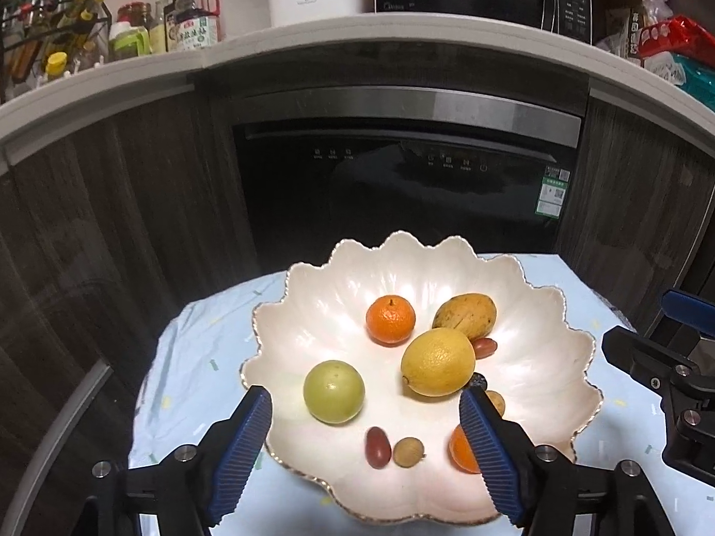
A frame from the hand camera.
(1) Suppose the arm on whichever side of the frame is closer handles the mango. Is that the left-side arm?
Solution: no
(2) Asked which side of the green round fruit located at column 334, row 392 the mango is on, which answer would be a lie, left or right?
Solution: left
